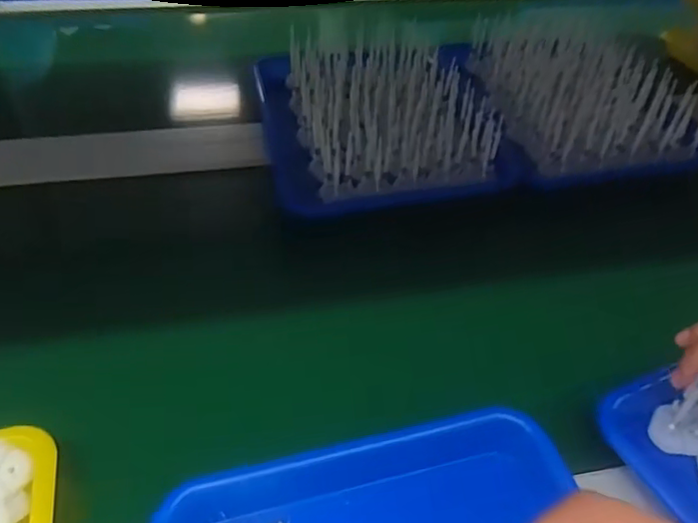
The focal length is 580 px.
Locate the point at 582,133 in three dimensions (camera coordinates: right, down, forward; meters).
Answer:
(0.250, -0.137, 0.622)

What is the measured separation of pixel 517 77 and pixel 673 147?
0.643 ft

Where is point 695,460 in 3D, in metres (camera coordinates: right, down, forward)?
(0.230, 0.132, 0.386)

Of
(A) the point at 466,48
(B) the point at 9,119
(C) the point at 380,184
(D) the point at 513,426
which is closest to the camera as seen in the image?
(D) the point at 513,426

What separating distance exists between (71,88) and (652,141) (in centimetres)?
101.1

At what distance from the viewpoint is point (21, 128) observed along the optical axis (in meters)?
1.09

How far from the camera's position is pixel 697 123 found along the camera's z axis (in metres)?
0.63

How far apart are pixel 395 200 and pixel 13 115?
0.84 meters

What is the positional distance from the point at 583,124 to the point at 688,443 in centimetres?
35.5

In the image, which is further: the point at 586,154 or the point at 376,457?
the point at 586,154

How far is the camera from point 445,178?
59.2 centimetres

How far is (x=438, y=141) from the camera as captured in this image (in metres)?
0.60

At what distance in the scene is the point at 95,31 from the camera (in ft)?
3.48

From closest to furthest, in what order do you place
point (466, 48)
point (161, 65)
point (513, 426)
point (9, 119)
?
point (513, 426)
point (466, 48)
point (9, 119)
point (161, 65)

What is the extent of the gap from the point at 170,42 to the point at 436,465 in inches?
41.97

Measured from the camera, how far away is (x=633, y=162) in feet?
2.09

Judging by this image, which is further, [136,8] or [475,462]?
[136,8]

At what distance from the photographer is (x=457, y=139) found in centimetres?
60.2

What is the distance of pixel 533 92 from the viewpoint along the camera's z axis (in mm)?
685

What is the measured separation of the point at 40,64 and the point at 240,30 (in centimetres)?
37.7

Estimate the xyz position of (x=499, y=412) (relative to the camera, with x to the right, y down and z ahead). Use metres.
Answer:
(0.101, 0.101, 0.388)

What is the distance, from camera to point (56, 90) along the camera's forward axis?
1.10 meters

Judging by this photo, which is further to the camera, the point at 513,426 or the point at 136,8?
the point at 136,8
